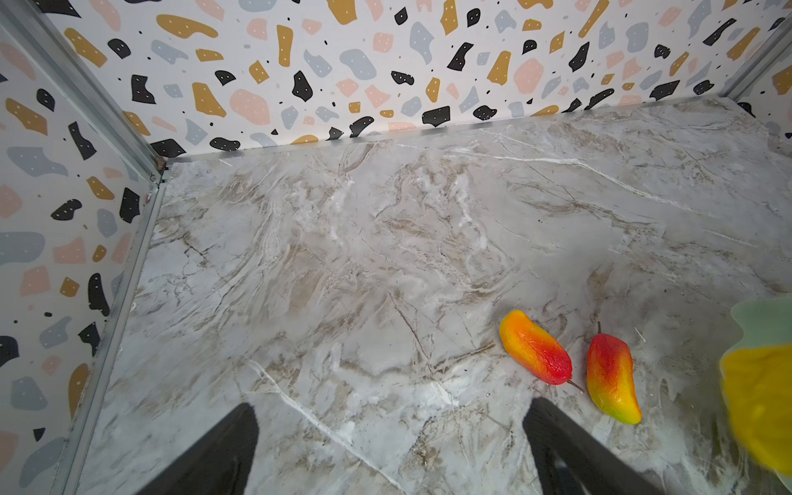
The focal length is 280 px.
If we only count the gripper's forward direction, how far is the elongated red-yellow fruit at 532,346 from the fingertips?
0.158 m
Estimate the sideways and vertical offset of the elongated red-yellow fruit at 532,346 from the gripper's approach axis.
right by 0.151 m, then down by 0.119 m
